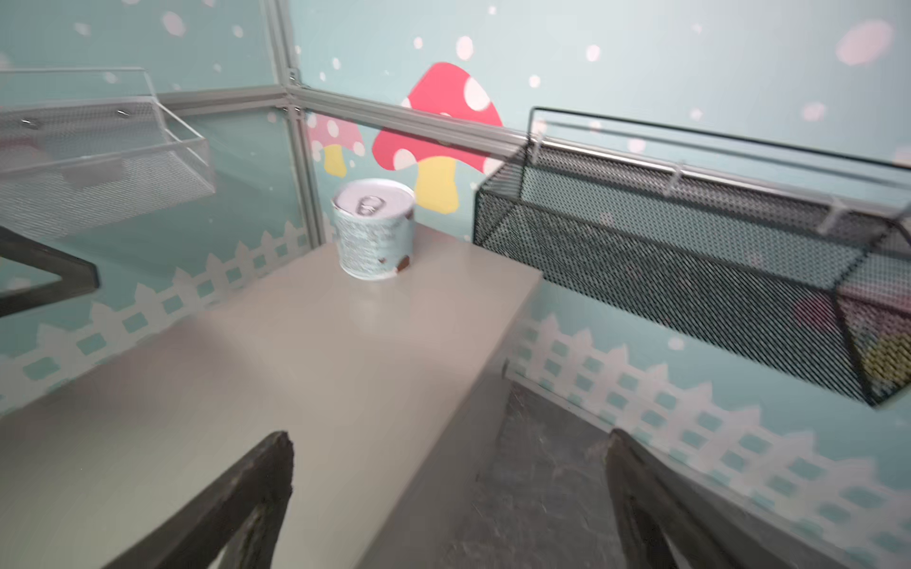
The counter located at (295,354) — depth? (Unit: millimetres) The camera is 227 mm from the counter located at (295,354).
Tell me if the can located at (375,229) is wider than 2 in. Yep
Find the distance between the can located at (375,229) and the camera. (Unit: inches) It's roughly 10.6 in from the lens.
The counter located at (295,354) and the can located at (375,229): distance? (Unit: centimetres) I'd say 10.9 cm.
